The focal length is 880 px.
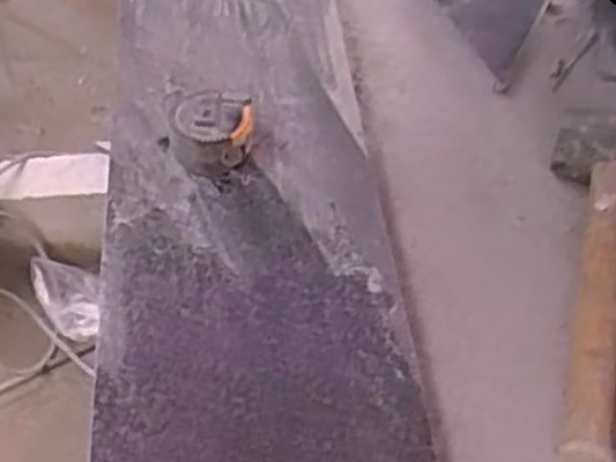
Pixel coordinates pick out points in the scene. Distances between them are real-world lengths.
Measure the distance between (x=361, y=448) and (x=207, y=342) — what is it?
134 mm

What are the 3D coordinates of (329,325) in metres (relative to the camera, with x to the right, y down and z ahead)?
(0.016, 0.068, 0.635)

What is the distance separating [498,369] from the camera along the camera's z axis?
2.155 feet

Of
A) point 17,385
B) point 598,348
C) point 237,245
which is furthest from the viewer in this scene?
point 17,385

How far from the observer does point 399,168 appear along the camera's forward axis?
821 mm

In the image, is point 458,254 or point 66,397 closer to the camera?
point 458,254

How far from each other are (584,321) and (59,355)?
3.781ft

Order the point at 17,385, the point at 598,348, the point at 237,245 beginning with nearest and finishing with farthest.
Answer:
the point at 598,348 < the point at 237,245 < the point at 17,385

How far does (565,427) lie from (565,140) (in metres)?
0.265

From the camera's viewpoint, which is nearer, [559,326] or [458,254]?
[559,326]

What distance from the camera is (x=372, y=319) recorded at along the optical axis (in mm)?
643

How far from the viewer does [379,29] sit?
3.094 feet

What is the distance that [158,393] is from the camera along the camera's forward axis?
23.33 inches

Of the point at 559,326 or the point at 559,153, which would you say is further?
the point at 559,153

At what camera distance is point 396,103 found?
89.4cm

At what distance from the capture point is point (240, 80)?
0.834 meters

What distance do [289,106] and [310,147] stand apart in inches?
2.12

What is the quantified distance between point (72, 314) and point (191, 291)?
3.483 feet

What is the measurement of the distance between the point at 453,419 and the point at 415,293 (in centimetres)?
11.1

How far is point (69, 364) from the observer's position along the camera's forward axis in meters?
1.580

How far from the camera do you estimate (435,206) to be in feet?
2.560

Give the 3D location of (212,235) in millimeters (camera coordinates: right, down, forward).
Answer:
(-76, 3, 699)

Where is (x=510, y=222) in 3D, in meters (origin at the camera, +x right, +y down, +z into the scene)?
(0.175, -0.007, 0.763)
